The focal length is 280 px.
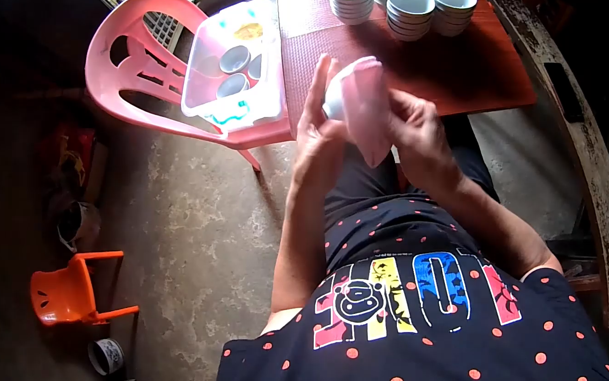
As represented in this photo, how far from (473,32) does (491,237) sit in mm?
526

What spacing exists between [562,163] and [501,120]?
1.375ft

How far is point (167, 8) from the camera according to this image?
60.6 centimetres

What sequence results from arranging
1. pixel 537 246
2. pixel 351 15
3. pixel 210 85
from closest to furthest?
pixel 537 246 → pixel 351 15 → pixel 210 85

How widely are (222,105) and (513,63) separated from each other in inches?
28.26

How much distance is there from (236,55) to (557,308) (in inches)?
36.75

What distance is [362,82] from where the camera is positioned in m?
0.251

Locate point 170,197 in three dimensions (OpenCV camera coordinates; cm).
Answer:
(-69.3, 3.3, 133.5)

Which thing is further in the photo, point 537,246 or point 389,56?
point 389,56

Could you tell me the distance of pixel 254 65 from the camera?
2.470 feet

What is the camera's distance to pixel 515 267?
27.0 centimetres

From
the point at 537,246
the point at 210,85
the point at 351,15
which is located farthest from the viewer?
the point at 210,85

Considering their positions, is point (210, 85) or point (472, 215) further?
point (210, 85)

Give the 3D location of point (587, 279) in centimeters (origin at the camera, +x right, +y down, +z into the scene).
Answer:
(76.8, 25.2, 44.9)

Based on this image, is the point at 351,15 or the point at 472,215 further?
the point at 351,15

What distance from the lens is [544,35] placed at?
1.628 feet

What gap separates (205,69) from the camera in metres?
0.775

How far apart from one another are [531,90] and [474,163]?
254 millimetres

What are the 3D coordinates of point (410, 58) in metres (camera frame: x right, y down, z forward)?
(0.229, -0.303, 0.557)

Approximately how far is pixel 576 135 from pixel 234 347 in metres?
0.842

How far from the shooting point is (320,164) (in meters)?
0.305

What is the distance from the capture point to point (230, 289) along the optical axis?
1153 mm

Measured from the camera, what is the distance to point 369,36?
591mm
